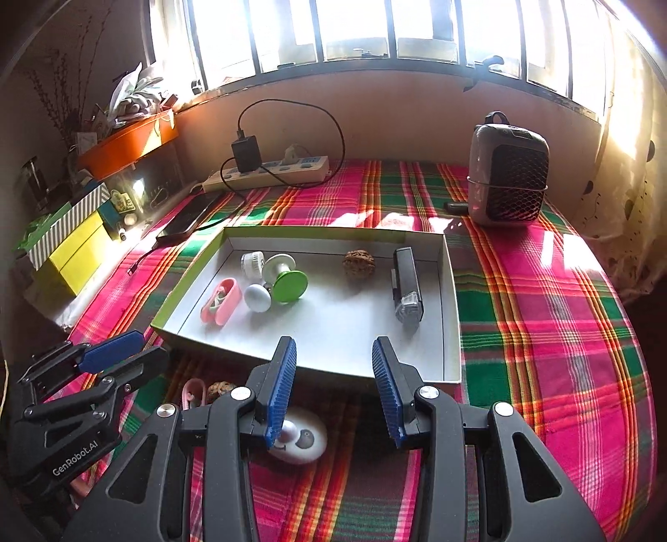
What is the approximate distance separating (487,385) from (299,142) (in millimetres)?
535

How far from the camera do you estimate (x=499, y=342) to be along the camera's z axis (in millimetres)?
172

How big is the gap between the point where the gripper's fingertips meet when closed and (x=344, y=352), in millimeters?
64

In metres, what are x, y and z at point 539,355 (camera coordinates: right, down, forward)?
(0.174, 0.064, 0.155)

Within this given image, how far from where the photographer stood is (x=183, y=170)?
542 mm

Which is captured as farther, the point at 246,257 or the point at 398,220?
the point at 398,220

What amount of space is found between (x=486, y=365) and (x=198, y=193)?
589 mm

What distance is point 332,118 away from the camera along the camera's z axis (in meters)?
0.442

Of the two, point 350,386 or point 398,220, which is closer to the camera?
point 350,386

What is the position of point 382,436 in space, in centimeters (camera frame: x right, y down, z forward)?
(3.3, 10.1, 14.1)

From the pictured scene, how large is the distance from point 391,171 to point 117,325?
0.500 meters

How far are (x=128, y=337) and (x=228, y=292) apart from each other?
0.113 metres

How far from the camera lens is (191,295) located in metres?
0.233

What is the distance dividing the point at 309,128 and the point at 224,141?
0.212 meters

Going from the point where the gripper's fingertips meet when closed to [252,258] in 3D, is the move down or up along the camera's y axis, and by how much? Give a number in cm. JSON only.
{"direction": "up", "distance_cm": 5.7}

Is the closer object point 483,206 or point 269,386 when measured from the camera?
point 269,386

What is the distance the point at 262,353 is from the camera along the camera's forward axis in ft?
0.640

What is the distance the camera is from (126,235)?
0.413 meters

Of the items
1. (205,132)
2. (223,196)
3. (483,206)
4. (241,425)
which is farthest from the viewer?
(205,132)

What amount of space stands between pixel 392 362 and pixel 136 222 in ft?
2.019

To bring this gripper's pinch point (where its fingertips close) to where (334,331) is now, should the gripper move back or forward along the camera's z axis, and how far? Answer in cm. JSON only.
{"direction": "forward", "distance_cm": 7.4}

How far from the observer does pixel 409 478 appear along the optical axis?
11.7 cm

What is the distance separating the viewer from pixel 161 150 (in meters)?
0.445

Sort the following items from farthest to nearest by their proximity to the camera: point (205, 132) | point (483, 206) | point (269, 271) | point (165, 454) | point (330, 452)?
point (205, 132), point (483, 206), point (269, 271), point (330, 452), point (165, 454)

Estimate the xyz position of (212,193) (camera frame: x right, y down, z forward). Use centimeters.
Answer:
(-23.1, -16.7, 44.1)

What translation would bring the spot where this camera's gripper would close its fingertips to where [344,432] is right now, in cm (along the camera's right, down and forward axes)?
(0.8, 6.3, 1.7)

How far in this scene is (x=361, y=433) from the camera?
5.68 inches
